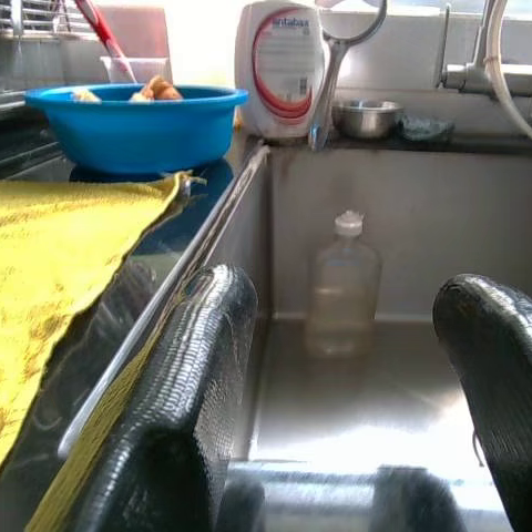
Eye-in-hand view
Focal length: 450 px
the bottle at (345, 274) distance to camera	48.7 cm.
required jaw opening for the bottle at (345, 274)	7.7 cm.
